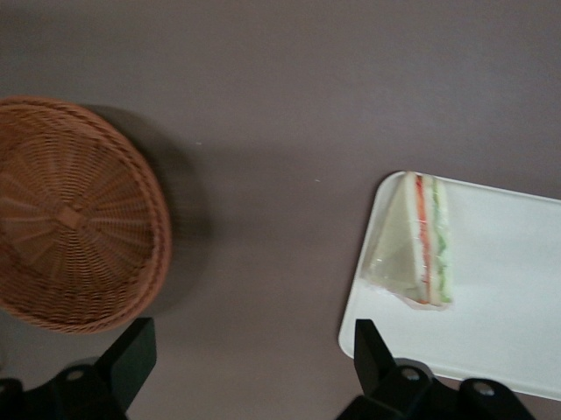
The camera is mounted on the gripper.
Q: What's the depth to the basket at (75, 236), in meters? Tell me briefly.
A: The basket at (75, 236) is at a depth of 0.440 m.
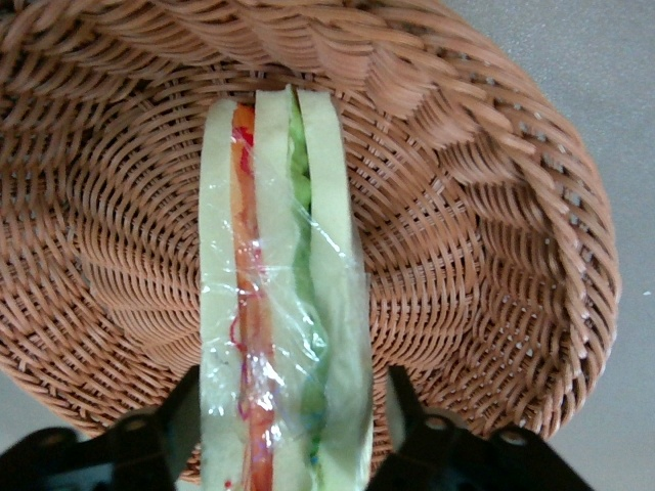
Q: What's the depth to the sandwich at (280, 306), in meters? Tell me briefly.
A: The sandwich at (280, 306) is at a depth of 0.120 m.
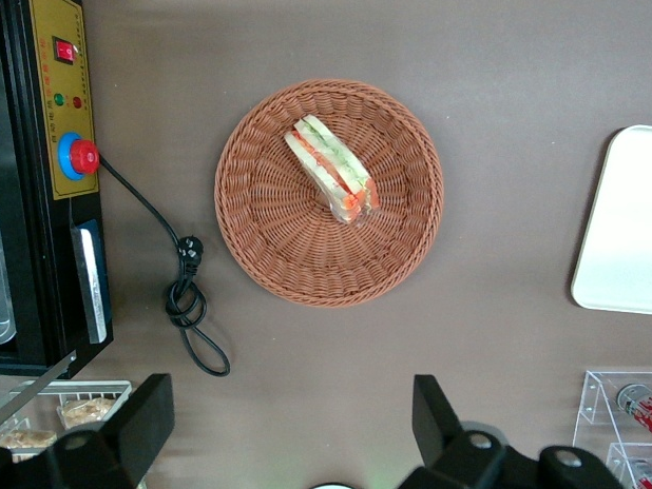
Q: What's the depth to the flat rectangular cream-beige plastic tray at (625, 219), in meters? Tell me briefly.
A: The flat rectangular cream-beige plastic tray at (625, 219) is at a depth of 0.575 m.
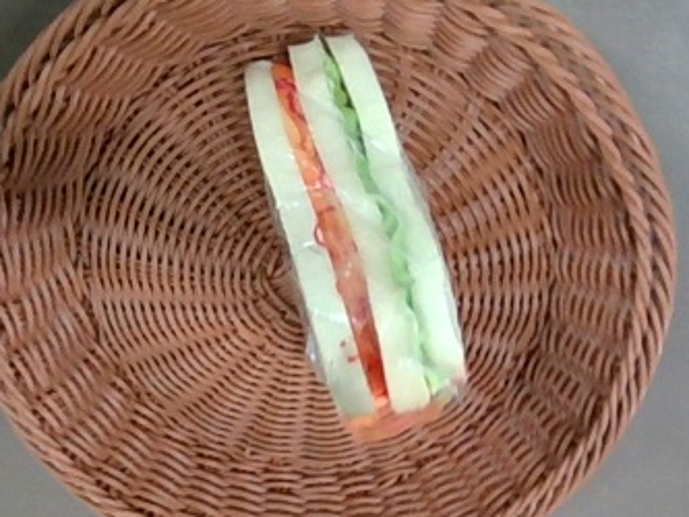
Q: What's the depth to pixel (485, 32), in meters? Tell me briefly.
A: Pixel (485, 32) is at a depth of 0.295 m.
